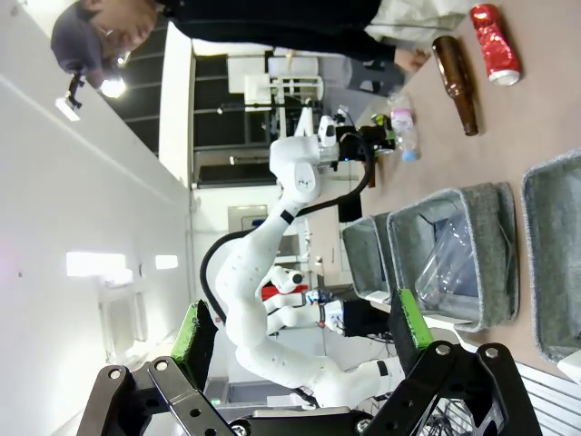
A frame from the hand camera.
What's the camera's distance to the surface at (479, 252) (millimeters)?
403
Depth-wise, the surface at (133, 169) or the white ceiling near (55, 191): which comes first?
white ceiling near (55, 191)
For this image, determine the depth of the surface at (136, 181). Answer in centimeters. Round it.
344
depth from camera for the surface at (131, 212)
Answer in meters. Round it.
3.20
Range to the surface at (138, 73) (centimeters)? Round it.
487
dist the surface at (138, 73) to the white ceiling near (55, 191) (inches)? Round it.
157
